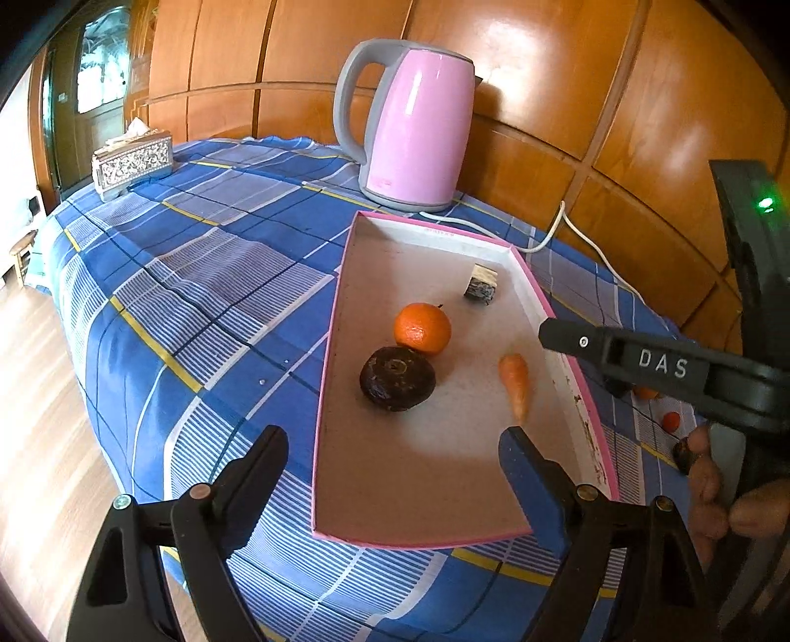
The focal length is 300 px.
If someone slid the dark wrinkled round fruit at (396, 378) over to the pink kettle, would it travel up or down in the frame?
up

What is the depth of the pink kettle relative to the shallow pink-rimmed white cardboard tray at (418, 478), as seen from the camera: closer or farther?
farther

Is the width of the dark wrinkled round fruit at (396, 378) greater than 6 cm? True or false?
false

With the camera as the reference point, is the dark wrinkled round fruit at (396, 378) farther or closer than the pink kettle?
closer

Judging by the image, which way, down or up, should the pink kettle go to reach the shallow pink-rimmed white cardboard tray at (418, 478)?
down

